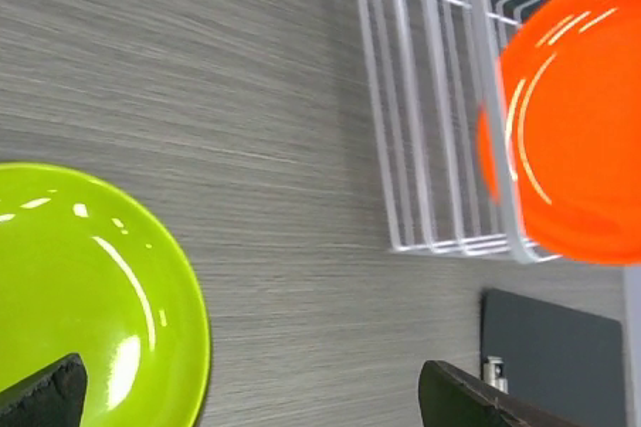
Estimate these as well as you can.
[request] Along the gripper's pointing direction, would the orange plate seen at (613, 71) lie beyond a 0.1 meters advance? (yes/no)
[reply] yes
[request] Within 0.05 meters, is the end effector aimed at the green plate seen at (7, 267)? (yes/no)
[reply] no
[request] How much more must the gripper move forward for its fingers to be level with the rack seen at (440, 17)? Reply in plain English.
[reply] Roughly 0.396 meters ahead of the tips.
[request] how far left or right do the fingers have to go to be in line with the rack
Reply in plain English.
[reply] Estimate: 0.151 meters to the right.
[request] the depth at the green plate seen at (7, 267)? Reply in plain English.
[reply] The depth is 0.231 meters.
